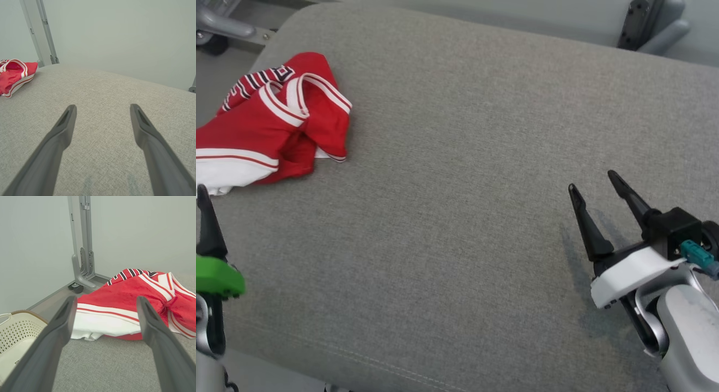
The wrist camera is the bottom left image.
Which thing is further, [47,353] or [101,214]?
[101,214]

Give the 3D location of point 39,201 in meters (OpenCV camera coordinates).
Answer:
(-0.245, -0.386, 0.610)

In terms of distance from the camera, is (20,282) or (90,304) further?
(20,282)

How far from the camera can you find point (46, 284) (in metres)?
0.782

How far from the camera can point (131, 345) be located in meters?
0.235

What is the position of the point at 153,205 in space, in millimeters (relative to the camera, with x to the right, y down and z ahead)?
(245, -388, 634)

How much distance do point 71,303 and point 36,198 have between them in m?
0.682

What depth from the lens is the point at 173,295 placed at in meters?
0.235

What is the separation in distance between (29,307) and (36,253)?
262mm

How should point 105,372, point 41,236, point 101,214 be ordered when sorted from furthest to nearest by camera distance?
point 101,214, point 41,236, point 105,372

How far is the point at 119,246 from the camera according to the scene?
83.1cm

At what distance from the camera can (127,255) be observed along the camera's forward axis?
83.1 centimetres

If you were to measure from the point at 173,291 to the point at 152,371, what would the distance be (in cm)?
12.7

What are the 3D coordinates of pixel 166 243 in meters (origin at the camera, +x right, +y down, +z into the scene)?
(0.321, -0.238, 0.677)

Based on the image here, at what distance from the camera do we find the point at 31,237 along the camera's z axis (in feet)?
2.086

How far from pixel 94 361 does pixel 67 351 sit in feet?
0.163

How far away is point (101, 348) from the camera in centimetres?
23.7

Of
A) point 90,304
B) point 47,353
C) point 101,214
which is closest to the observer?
point 47,353

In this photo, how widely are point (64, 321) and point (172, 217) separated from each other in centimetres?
71.9

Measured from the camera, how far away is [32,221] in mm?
618

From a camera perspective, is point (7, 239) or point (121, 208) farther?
point (121, 208)

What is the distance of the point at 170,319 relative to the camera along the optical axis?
0.805 feet

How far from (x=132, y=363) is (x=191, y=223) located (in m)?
0.633
